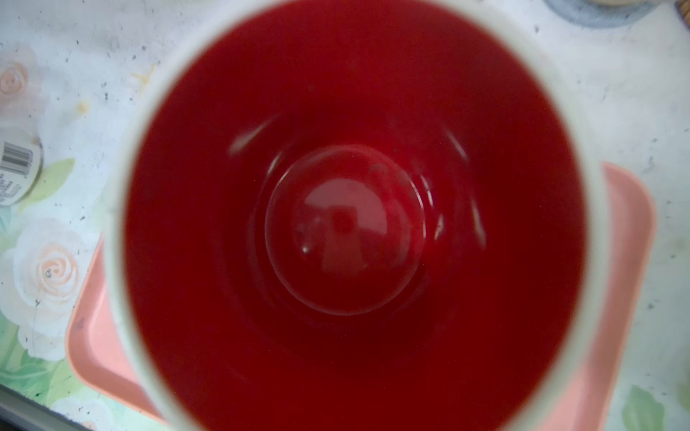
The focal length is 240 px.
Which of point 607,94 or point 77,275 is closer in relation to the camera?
point 607,94

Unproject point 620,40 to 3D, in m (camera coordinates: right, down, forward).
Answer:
(0.215, -0.134, 0.185)

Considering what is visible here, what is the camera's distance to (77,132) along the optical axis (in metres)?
0.219

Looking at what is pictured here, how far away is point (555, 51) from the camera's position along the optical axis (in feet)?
0.618

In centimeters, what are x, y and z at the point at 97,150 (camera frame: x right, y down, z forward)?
(-21.4, -6.5, 21.6)

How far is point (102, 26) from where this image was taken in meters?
0.225

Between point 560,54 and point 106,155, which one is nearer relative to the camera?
point 560,54

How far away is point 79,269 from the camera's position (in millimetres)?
209

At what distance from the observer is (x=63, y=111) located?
222 mm

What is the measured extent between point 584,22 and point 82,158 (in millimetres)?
428

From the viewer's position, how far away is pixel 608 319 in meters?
0.167

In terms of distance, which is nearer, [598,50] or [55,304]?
[598,50]

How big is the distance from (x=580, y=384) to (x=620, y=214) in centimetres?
11.6

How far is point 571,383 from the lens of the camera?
0.551ft

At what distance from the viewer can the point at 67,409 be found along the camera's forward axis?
0.661 feet

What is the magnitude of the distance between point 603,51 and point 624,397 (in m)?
0.237

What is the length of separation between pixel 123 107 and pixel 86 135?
4.0 centimetres
